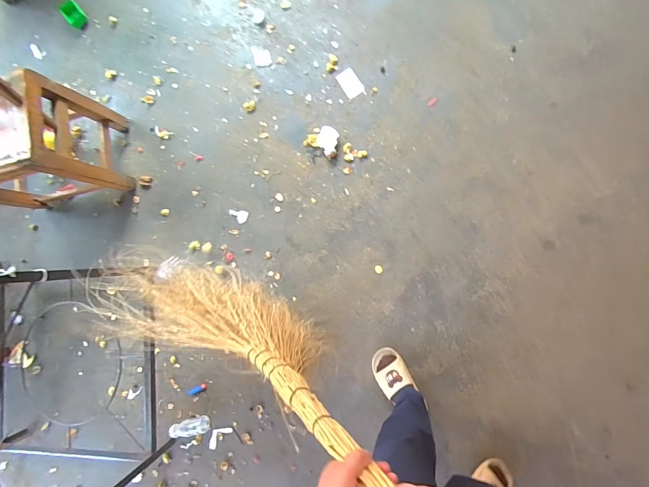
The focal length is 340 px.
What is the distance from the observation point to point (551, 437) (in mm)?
982

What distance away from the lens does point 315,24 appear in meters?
1.157

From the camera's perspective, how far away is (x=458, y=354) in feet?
3.353

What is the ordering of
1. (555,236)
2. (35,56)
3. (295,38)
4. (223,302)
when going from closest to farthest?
1. (223,302)
2. (555,236)
3. (295,38)
4. (35,56)

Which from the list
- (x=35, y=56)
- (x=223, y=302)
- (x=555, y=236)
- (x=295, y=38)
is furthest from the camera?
(x=35, y=56)

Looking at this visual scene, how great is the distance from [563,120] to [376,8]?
2.290 feet

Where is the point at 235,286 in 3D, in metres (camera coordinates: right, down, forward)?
(-0.235, 0.115, 0.915)

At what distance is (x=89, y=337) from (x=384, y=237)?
110.6cm

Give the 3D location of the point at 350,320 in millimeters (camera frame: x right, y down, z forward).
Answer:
(82, 242, 1089)

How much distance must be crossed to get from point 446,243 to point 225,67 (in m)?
0.960

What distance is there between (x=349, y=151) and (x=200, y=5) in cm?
75.6

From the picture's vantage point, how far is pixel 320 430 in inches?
19.71

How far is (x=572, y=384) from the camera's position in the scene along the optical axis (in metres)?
0.982

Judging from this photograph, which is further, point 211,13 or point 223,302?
point 211,13

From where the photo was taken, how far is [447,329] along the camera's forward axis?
3.381 feet

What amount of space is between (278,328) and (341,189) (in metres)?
0.488

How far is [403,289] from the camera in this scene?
1.074 metres

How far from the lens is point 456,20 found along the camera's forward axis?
3.565 ft

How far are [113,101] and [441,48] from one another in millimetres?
1161

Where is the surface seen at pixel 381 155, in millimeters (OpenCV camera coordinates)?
(186, -286, 1109)

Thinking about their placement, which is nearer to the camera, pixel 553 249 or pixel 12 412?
pixel 553 249

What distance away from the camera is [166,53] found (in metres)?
1.194

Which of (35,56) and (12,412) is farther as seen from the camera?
(35,56)
